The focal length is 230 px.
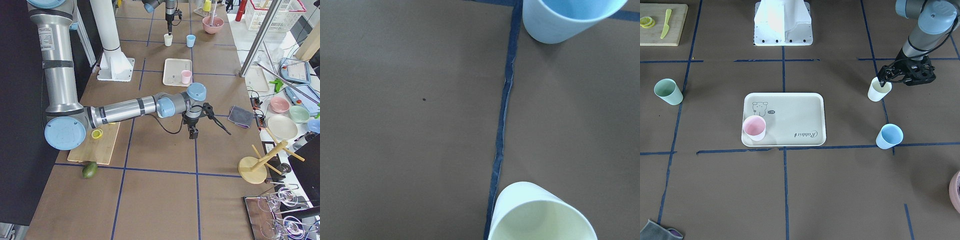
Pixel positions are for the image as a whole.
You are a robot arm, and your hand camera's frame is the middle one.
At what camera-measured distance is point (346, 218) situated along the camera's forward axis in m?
0.244

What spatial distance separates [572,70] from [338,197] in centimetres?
27.8

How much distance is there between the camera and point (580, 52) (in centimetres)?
23.9

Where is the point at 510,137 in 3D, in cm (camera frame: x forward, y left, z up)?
(24.0, -3.1, -1.7)

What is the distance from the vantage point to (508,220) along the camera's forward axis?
0.239 metres

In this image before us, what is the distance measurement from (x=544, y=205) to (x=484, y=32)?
0.188 meters

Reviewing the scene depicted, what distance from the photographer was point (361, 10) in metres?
0.242

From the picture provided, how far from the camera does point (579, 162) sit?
0.239 metres

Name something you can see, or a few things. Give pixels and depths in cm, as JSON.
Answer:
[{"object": "cream-yellow cup", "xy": [540, 215], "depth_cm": 23.8}, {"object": "light blue cup", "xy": [570, 20], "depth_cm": 15.8}]

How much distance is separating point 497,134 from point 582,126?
8.8 cm

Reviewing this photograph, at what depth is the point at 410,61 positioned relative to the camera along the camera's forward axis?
0.793 ft

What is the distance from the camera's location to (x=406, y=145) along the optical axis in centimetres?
24.2

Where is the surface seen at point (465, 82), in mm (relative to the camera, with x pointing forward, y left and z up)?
(241, 15, 40)

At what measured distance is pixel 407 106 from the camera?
242mm
